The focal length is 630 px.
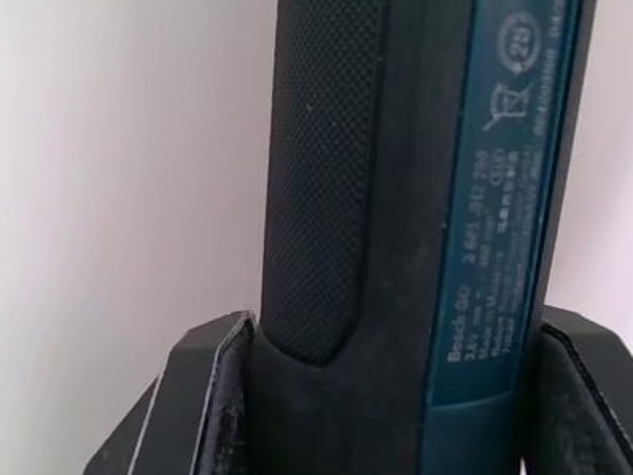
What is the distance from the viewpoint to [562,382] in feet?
0.233

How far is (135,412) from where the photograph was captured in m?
0.068

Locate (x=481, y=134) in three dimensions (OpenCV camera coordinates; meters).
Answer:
(0.016, -0.010, 0.062)

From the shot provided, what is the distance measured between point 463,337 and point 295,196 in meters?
0.024

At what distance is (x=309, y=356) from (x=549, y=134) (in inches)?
1.41

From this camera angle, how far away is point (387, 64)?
0.205 ft

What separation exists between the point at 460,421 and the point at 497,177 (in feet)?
0.091

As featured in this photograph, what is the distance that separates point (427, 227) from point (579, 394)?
2.6 centimetres

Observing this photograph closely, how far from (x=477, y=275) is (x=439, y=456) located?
21 mm

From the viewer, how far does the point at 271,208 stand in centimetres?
7.6

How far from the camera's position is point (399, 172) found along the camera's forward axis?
0.063m

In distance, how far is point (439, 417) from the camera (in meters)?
0.068

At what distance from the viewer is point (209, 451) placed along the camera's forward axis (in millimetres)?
64

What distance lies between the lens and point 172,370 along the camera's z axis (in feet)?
0.242

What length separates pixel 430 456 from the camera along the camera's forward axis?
0.225 feet

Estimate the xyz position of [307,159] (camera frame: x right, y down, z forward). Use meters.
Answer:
(-0.001, -0.008, 0.069)

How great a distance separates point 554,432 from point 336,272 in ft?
0.111

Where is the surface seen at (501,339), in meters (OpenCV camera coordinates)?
(0.021, 0.011, 0.069)
